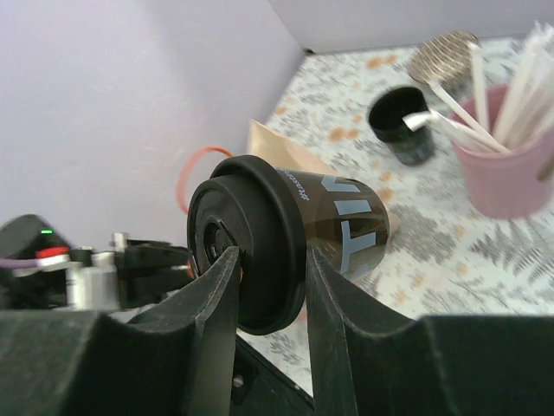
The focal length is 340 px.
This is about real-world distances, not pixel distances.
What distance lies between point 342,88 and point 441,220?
0.420 metres

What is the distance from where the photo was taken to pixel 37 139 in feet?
2.025

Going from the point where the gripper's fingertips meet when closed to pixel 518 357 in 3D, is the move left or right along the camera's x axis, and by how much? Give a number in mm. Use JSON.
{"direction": "right", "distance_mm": 25}

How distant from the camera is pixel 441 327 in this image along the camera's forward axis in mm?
34

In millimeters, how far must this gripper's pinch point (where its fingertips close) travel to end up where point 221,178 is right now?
43

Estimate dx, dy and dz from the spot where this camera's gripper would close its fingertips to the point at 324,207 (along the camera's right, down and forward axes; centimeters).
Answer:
(2.4, -2.1, 1.6)

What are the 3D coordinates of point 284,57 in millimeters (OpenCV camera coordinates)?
(20, -434, 954)

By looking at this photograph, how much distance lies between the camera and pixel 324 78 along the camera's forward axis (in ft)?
2.809

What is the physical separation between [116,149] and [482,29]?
766 millimetres

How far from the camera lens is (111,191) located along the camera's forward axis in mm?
730

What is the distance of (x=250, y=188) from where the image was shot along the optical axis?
15.0cm

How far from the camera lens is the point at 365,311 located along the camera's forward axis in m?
0.078

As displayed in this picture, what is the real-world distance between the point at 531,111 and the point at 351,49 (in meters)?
0.588

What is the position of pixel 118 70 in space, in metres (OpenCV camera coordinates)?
(-0.321, -0.285, 0.680)

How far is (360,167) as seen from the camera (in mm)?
659

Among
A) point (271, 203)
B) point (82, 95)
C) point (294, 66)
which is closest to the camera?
point (271, 203)

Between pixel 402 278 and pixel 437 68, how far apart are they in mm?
390

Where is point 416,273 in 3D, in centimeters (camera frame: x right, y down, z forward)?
(20.9, 9.2, 50.8)

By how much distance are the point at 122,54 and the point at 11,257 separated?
0.521m

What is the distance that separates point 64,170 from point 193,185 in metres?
0.286

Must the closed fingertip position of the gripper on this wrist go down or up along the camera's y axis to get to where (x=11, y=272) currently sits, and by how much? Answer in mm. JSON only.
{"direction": "down", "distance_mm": 39}

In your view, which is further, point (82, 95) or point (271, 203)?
point (82, 95)

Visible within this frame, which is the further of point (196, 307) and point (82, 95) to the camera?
point (82, 95)

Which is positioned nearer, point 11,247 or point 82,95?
point 11,247

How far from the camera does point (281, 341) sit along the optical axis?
0.577 meters

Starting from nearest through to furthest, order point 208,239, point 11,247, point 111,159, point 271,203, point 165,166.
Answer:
point 271,203, point 208,239, point 11,247, point 111,159, point 165,166

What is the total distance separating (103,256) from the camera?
0.977 feet
